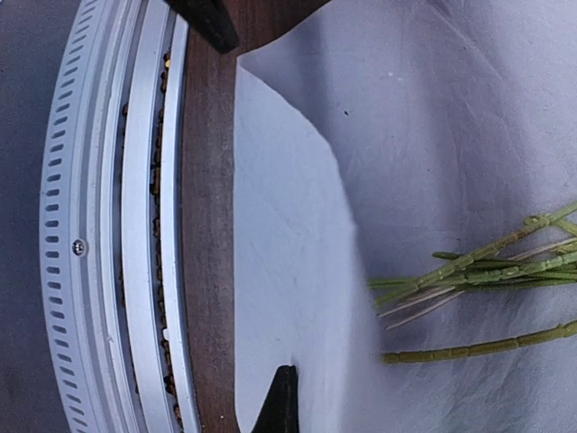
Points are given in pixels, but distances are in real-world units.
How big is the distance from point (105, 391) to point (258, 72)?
23.0 centimetres

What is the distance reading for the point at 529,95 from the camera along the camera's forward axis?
130 millimetres

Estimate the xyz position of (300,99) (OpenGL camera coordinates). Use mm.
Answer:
(4, 60, -153)

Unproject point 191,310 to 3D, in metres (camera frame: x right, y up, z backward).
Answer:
(-0.055, -0.052, -0.155)

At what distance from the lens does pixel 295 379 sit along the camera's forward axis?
81 mm

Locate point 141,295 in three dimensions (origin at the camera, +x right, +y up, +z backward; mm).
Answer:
(-88, -47, -160)

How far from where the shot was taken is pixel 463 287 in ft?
0.433

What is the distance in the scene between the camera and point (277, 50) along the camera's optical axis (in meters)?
0.158

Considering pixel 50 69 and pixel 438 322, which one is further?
pixel 50 69

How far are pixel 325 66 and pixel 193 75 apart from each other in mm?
79

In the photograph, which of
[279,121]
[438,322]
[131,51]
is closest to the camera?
[438,322]

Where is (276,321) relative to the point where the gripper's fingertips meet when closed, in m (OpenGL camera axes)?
(-0.010, 0.004, -0.047)

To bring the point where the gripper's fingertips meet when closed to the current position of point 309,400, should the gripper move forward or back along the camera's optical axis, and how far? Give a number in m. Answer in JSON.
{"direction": "back", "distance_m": 0.020}

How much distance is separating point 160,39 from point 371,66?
0.142 meters

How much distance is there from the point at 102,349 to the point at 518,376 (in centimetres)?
25.5

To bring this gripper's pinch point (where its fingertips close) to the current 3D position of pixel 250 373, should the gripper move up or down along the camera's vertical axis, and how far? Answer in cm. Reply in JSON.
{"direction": "down", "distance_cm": 2.9}

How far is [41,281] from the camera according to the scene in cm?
17.2

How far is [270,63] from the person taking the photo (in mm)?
158

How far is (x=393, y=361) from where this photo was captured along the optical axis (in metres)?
0.134

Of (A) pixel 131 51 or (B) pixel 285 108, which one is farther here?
(A) pixel 131 51

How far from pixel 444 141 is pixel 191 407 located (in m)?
0.205

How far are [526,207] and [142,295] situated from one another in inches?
8.59

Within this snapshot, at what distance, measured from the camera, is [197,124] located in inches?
6.39

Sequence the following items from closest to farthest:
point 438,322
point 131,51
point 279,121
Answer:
point 438,322 < point 279,121 < point 131,51

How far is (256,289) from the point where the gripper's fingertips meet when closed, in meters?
0.061

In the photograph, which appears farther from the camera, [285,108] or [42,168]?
[42,168]

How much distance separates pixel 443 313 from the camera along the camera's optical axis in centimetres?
13.3
